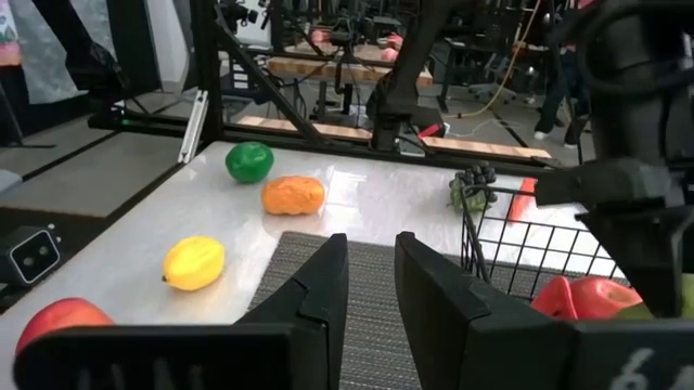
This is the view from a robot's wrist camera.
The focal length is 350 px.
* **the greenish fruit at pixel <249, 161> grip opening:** 8 centimetres
